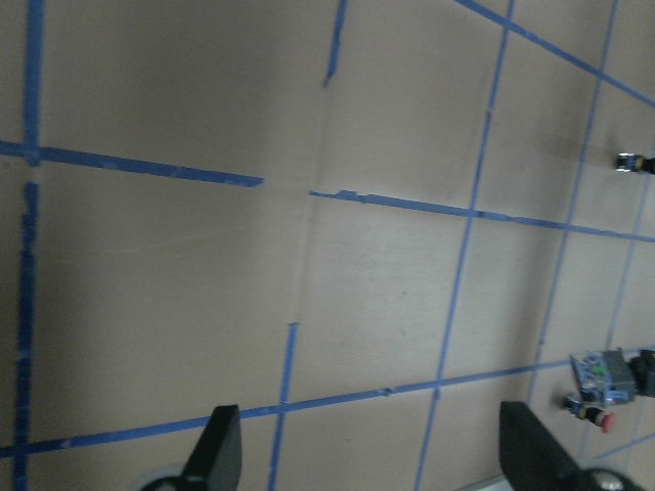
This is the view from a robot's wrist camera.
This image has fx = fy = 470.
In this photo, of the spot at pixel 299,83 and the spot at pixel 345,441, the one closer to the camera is the spot at pixel 299,83.
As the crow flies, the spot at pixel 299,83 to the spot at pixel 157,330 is 10.3 inches.
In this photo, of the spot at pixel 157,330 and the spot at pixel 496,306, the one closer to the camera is the spot at pixel 157,330.
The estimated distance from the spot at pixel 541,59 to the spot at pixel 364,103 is 11.9 inches.
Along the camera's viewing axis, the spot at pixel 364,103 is 19.4 inches out.
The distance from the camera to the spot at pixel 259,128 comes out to 17.1 inches.
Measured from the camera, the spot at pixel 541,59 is 25.0 inches away.
